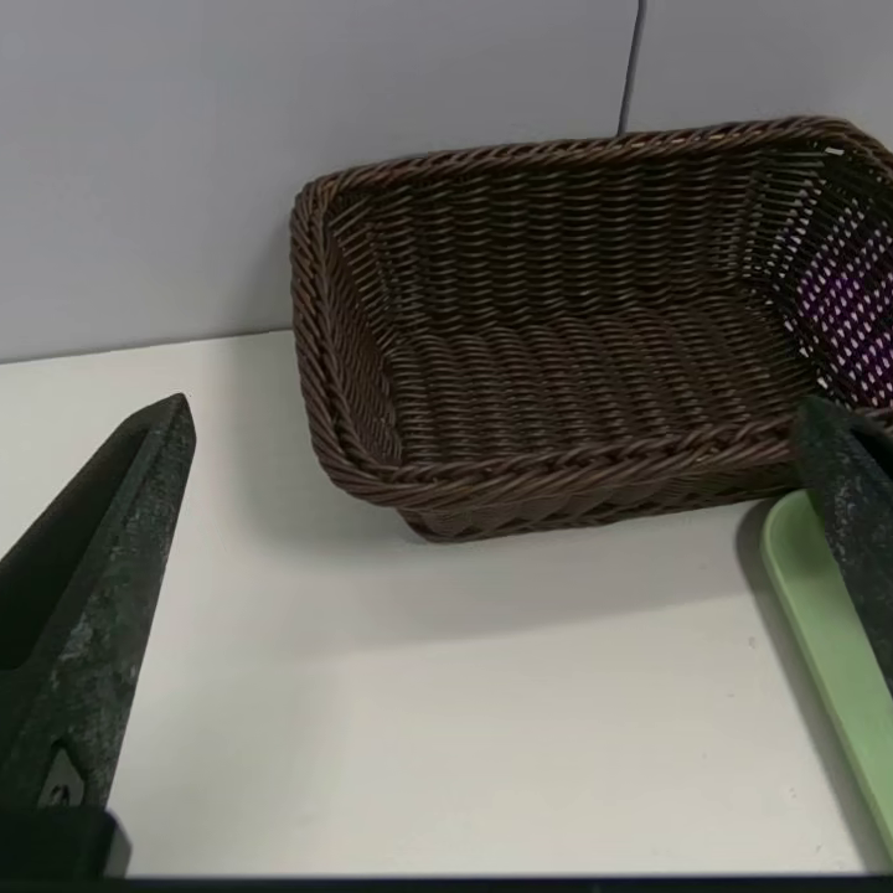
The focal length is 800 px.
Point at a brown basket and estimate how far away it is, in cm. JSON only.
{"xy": [584, 302], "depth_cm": 45.7}
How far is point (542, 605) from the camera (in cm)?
36.3
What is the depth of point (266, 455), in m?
0.423
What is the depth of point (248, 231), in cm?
42.5
